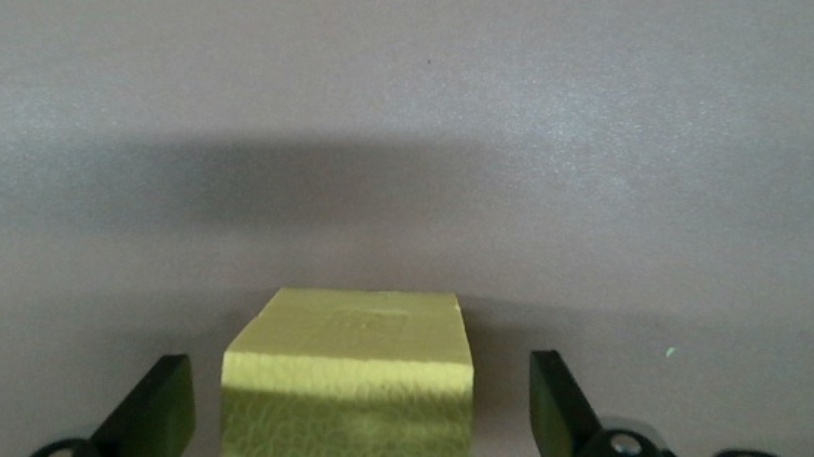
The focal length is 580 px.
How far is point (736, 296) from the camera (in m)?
0.186
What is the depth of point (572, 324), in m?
0.189
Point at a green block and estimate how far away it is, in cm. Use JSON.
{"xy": [348, 385], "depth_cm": 12.9}
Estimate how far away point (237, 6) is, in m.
0.195
